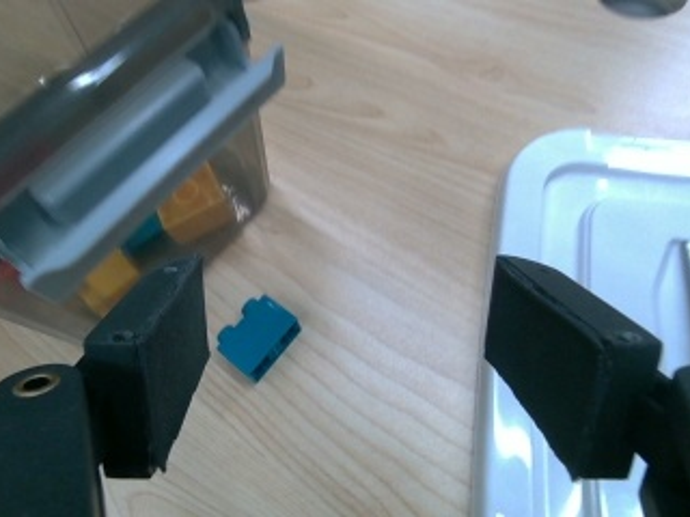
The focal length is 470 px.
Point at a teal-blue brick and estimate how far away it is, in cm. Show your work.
Position in the image: (259, 337)
Opposite edges: (231, 365), (282, 306)
Apparent size = sqrt((282 - 231)^2 + (365 - 306)^2) = 78 px
Real size: about 3.2 cm
Distance = focal length * real size / apparent size = 470 * 3.2 / 78 = 19.3 cm
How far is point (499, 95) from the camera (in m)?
0.261
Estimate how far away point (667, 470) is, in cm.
6.3
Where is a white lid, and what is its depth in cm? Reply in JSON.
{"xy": [632, 216], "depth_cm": 20.9}
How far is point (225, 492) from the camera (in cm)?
18.4
